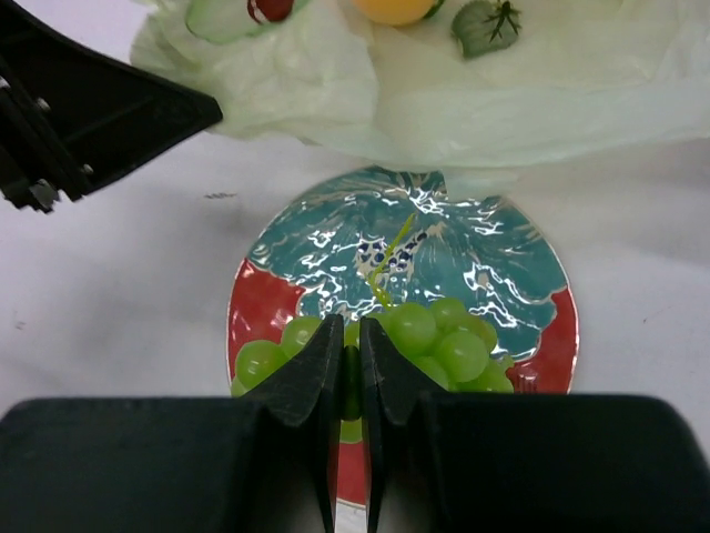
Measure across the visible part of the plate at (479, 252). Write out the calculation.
True size ≈ 20.4 cm
Opposite edges: (239, 270), (568, 285)
Size in the image = √((568 - 239)² + (285 - 270)²) = 329 px
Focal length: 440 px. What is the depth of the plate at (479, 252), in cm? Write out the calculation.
Distance from the camera = focal length · true size / size in the image = 440 · 20.4 / 329 = 27.3 cm
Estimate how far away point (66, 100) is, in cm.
18.3
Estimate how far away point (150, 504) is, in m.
0.029
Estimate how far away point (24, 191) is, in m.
0.167
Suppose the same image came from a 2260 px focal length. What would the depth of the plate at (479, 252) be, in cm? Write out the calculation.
Distance from the camera = focal length · true size / size in the image = 2260 · 20.4 / 329 = 140.1 cm
